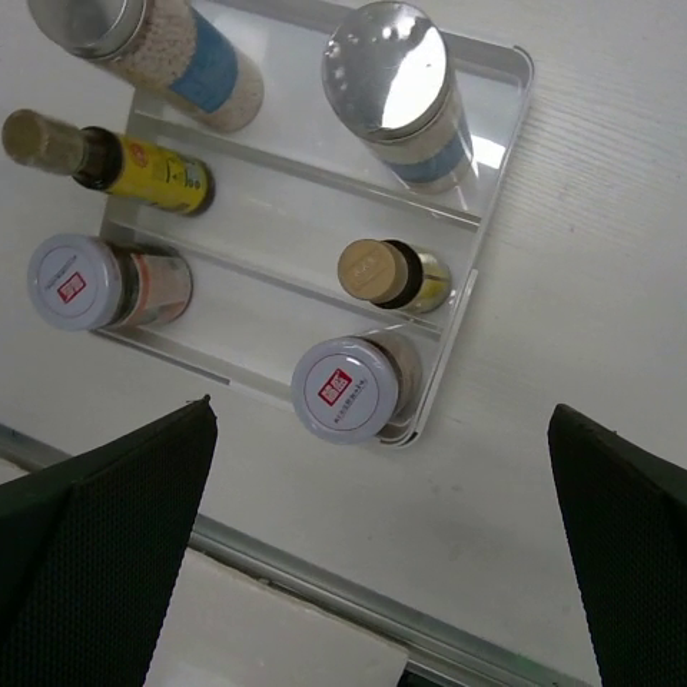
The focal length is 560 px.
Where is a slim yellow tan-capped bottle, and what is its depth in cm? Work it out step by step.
Position in the image: (109, 163)
Edges: (100, 189), (116, 135)
Size in pixels = √((116 - 100)² + (189 - 135)²) = 56 px
True size ≈ 3.2 cm
Distance from the camera = focal length · true size / size in pixels = 560 · 3.2 / 56 = 32.0 cm
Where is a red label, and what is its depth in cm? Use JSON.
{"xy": [332, 390], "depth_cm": 31.9}
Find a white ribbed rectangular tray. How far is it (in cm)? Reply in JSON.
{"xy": [304, 192], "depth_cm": 41.0}
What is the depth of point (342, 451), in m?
0.435
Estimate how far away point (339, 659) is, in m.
0.451
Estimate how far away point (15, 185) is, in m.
0.458
